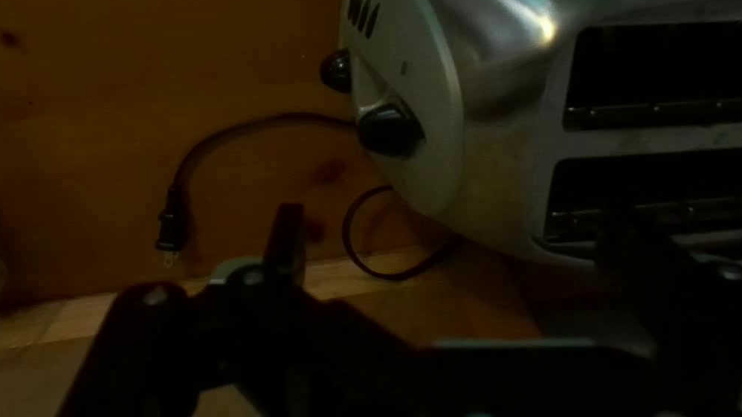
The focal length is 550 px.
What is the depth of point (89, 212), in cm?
39.1
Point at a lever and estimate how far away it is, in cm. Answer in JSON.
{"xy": [391, 128], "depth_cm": 21.3}
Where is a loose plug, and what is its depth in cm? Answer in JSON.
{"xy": [172, 229], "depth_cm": 38.6}
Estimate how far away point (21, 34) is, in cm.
33.0
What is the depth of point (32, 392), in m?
0.355
